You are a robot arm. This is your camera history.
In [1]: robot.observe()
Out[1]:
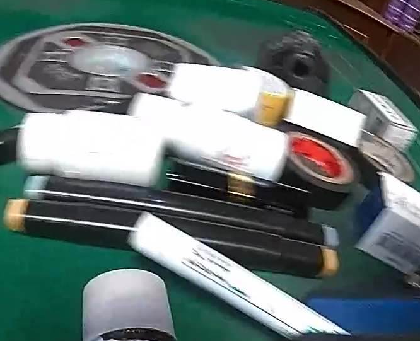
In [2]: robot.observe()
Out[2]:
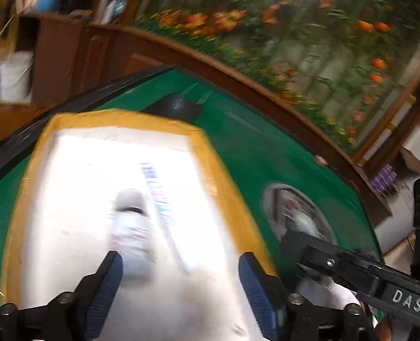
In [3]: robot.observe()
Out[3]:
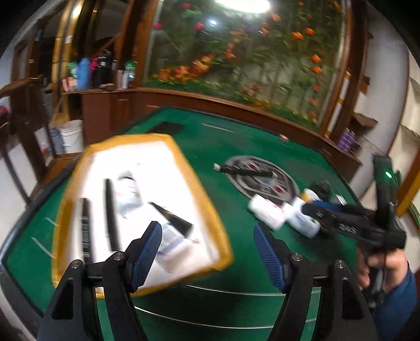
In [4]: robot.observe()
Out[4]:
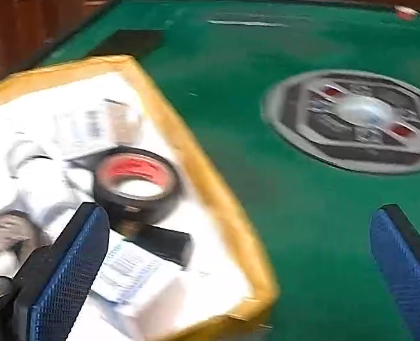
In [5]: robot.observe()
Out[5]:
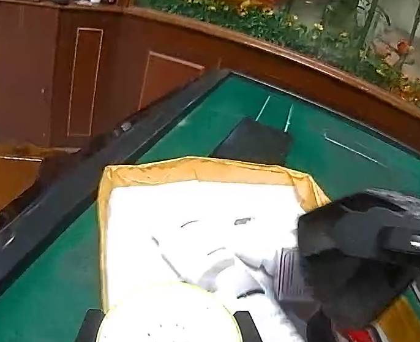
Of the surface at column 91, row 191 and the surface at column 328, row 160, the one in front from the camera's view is the surface at column 91, row 191.
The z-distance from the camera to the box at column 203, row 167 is 30.9cm.
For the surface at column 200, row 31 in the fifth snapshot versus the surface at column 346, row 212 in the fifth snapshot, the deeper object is the surface at column 200, row 31 in the fifth snapshot.
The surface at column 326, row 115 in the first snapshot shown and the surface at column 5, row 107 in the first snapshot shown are 20.0cm apart.
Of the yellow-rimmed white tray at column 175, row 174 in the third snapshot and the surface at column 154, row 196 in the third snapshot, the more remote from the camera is the yellow-rimmed white tray at column 175, row 174 in the third snapshot.
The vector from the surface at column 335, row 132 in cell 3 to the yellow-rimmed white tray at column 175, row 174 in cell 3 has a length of 173.3cm.
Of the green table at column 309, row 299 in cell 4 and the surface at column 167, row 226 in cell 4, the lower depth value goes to the green table at column 309, row 299 in cell 4.
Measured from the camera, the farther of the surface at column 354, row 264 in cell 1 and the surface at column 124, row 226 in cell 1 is the surface at column 354, row 264 in cell 1.
